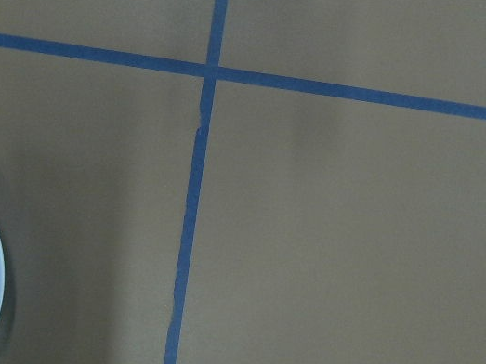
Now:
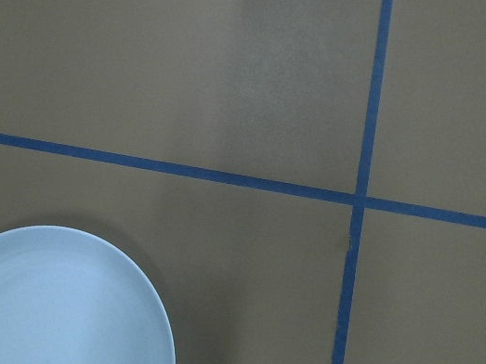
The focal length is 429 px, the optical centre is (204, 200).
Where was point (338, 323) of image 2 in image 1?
[188, 204]
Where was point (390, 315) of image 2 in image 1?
[241, 193]
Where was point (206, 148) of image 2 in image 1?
[36, 12]
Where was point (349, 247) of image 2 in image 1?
[200, 124]
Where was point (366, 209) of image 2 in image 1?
[217, 80]
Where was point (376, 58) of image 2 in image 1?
out of view
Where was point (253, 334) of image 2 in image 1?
[99, 221]
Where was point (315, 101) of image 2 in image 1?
out of view
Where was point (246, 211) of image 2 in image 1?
[86, 87]
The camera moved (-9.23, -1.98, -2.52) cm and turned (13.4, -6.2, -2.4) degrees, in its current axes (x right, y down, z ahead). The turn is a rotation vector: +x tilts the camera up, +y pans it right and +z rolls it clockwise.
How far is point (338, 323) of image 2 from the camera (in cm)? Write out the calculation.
Same point in image 1: (188, 204)
Lens distortion: small
Without the rotation = (188, 204) rotated by (-13.4, 6.2, 2.4) degrees = (233, 307)
Parallax in x = 233 − 338 = -105 px
Pixels from centre = 233 − 204 = 29 px
Depth = (focal length × move right − pixels from centre × move ahead) ÷ parallax = (429 × (-9.23) − 29 × (-2.52)) ÷ (-105) = (-3959.67 − (-73.08)) ÷ (-105) = -3886.59 ÷ (-105) = 37.0 cm
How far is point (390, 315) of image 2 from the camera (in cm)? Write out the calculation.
Same point in image 1: (241, 193)
Lens distortion: small
Without the rotation = (241, 193) rotated by (-13.4, 6.2, 2.4) degrees = (288, 298)
Parallax in x = 288 − 390 = -102 px
Pixels from centre = 288 − 204 = 84 px
Depth = (focal length × move right − pixels from centre × move ahead) ÷ parallax = (429 × (-9.23) − 84 × (-2.52)) ÷ (-102) = (-3959.67 − (-211.68)) ÷ (-102) = -3747.99 ÷ (-102) = 36.7 cm
